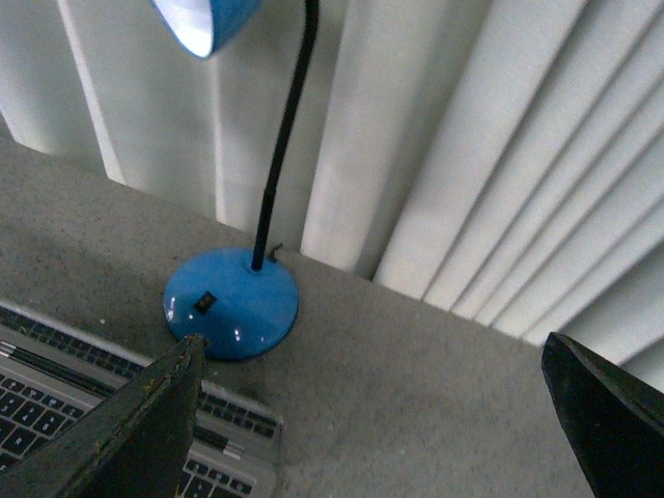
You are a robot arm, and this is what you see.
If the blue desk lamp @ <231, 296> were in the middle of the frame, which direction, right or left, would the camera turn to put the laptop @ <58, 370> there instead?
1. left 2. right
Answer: 1
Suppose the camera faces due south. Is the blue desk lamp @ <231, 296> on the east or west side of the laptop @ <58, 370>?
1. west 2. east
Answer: 1
